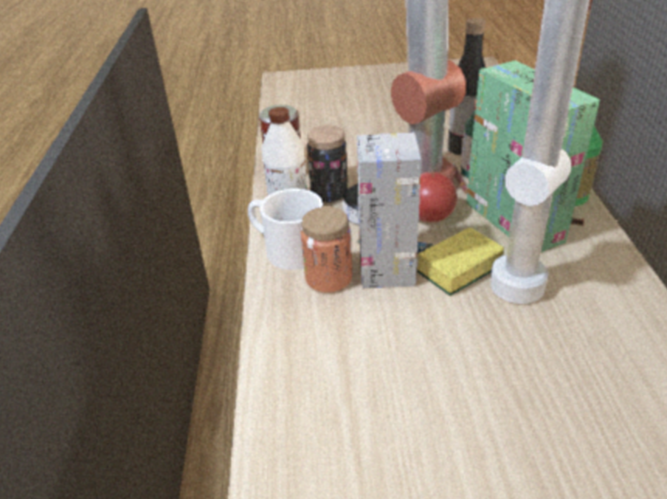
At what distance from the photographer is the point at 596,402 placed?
67.4 cm

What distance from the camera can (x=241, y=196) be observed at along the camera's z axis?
7.587 feet

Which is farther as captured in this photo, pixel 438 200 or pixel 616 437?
pixel 438 200

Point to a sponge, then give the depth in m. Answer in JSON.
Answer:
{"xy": [459, 261], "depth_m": 0.823}

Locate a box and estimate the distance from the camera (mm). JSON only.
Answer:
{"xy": [388, 208], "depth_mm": 758}

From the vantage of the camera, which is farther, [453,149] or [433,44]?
[453,149]

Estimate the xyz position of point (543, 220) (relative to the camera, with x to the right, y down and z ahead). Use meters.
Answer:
(0.252, -0.034, 0.738)

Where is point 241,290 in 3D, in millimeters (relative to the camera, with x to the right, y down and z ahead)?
(-284, 126, 1883)

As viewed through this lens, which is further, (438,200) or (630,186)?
(630,186)

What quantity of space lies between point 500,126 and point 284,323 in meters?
0.401

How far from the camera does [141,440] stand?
1.111 meters

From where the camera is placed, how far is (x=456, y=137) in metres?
1.097

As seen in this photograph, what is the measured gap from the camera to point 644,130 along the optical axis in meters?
1.248

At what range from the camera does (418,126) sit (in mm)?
948

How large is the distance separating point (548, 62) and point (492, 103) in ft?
0.758

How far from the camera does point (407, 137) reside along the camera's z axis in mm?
760

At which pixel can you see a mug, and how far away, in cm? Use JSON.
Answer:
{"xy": [284, 233], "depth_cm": 83.8}

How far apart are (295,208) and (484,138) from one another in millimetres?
294

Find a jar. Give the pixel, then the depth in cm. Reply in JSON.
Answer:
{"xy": [328, 163], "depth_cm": 95.9}

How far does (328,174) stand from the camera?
0.971 meters

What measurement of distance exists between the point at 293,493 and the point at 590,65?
4.181 ft
